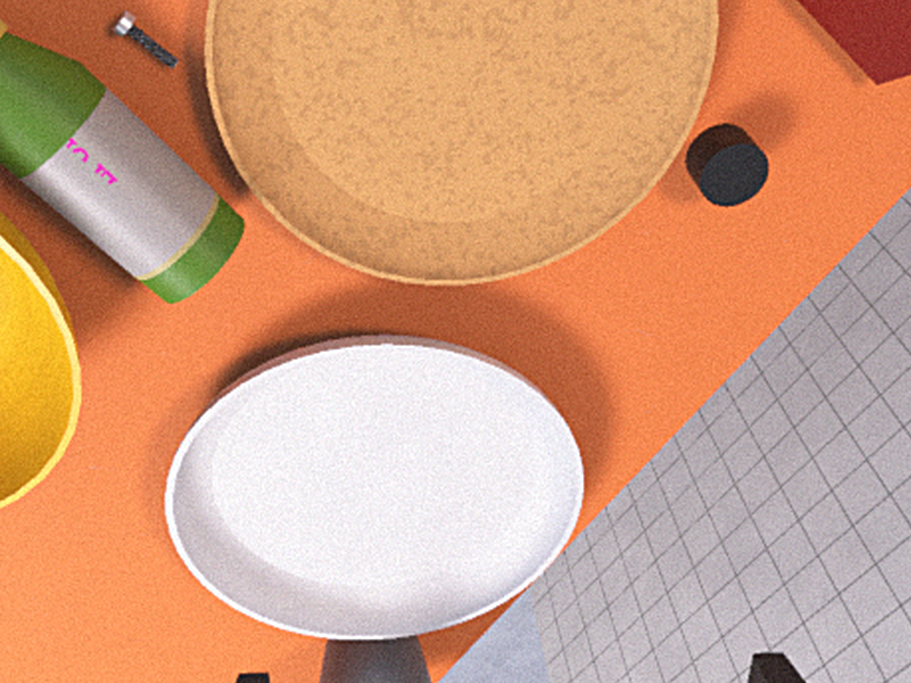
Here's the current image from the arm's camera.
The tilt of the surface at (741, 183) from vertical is 90 degrees.
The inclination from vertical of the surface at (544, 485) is 60 degrees.
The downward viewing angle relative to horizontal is 53 degrees.
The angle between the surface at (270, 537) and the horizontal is 0 degrees.
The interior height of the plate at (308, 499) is 0.021 meters.
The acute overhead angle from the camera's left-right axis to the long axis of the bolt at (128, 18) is 46 degrees.
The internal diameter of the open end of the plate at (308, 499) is 0.203 meters.
